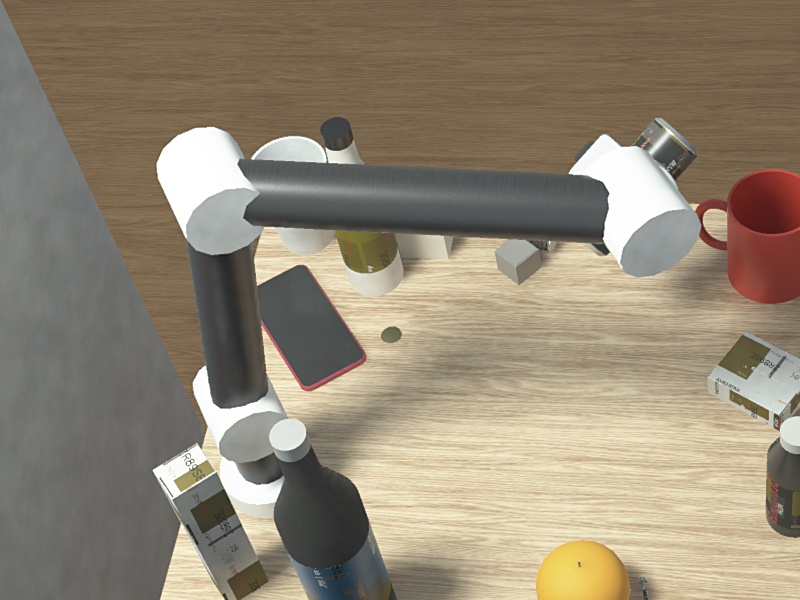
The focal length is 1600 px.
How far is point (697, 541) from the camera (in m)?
1.49
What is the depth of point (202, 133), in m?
1.29
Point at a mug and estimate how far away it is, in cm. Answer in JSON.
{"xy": [756, 253], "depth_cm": 158.4}
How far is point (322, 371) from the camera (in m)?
1.67
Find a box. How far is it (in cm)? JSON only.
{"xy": [758, 380], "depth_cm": 155.2}
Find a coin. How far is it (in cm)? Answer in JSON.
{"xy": [391, 335], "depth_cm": 169.3}
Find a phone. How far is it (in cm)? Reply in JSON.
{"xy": [307, 328], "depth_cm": 170.9}
